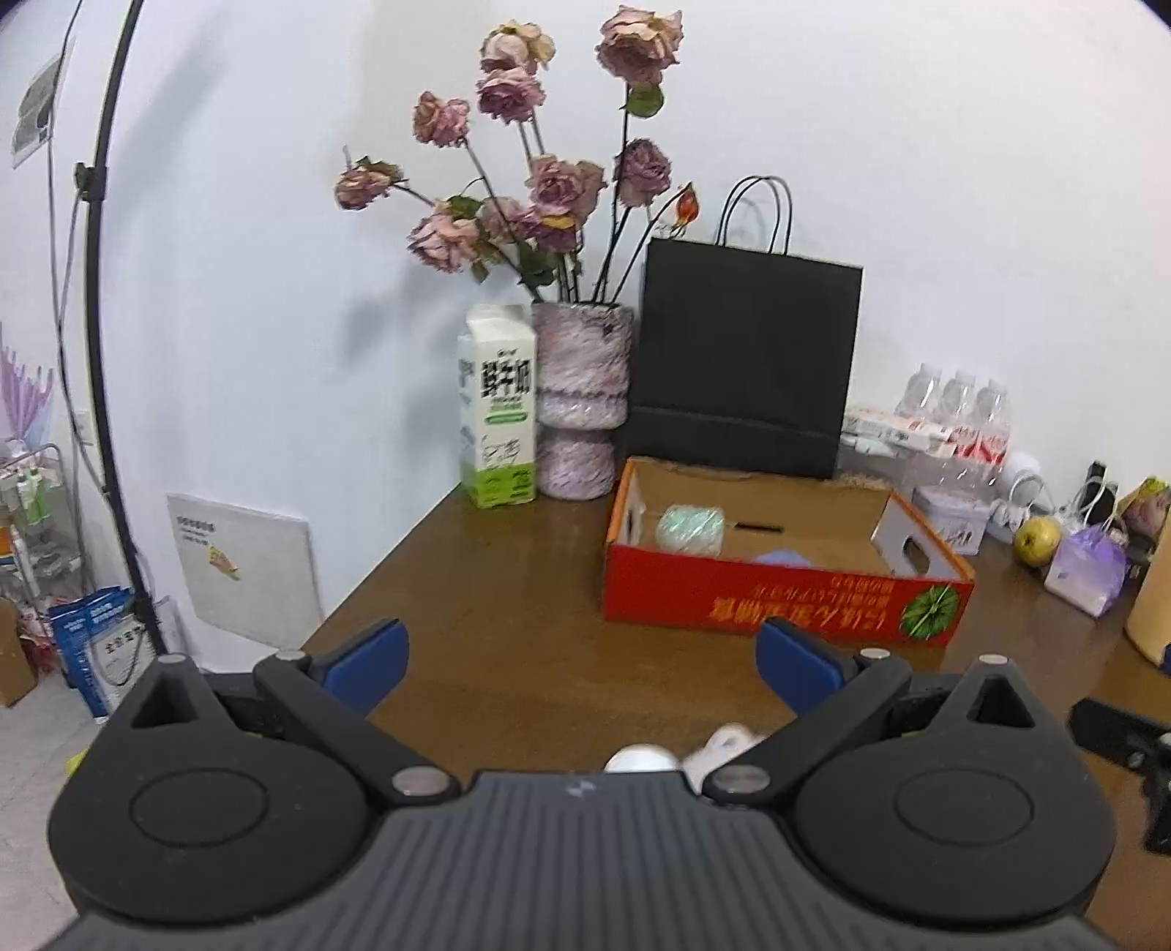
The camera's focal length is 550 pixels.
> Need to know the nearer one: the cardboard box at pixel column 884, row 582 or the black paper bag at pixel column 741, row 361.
cardboard box
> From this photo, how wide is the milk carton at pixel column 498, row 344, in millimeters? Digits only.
85
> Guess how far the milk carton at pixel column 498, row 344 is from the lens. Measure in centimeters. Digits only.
58.8
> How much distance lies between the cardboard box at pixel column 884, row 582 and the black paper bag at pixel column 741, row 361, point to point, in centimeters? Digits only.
31.0
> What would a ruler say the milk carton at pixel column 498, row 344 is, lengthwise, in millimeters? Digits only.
237
